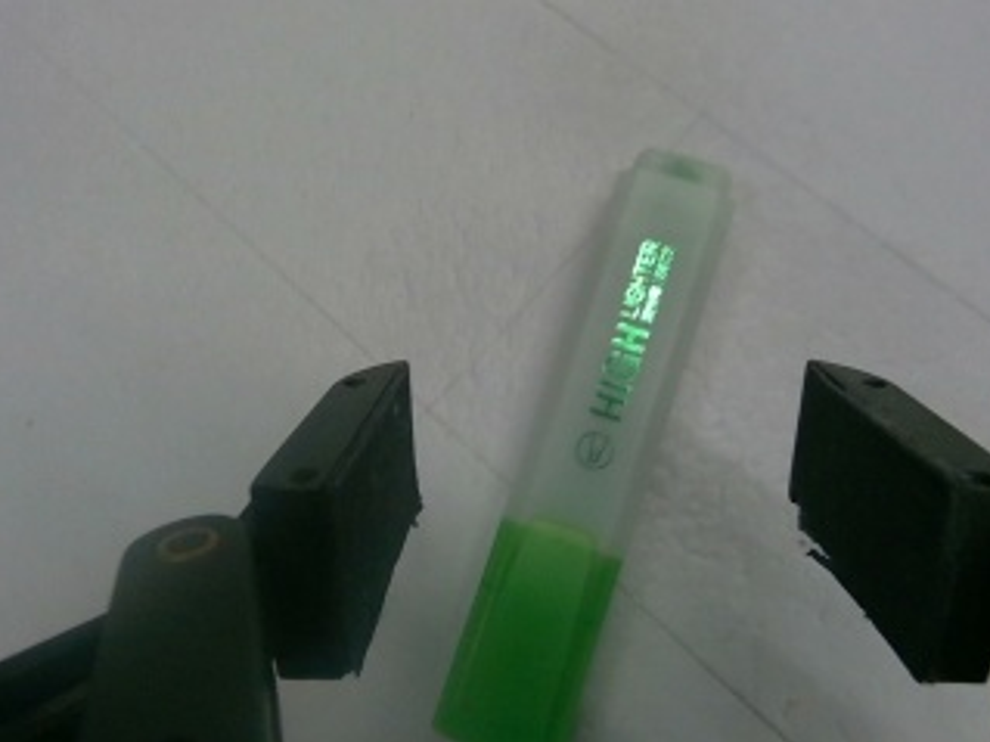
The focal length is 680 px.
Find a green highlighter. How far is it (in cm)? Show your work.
Position in the image: (594, 498)
Edges: (535, 438), (642, 471)
Apparent size = sqrt((642 - 535)^2 + (471 - 438)^2) = 112 px
True size ≈ 2.1 cm
Distance = focal length * true size / apparent size = 680 * 2.1 / 112 = 12.8 cm
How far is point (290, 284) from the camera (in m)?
0.15
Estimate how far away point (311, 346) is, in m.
0.15
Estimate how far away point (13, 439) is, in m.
0.15
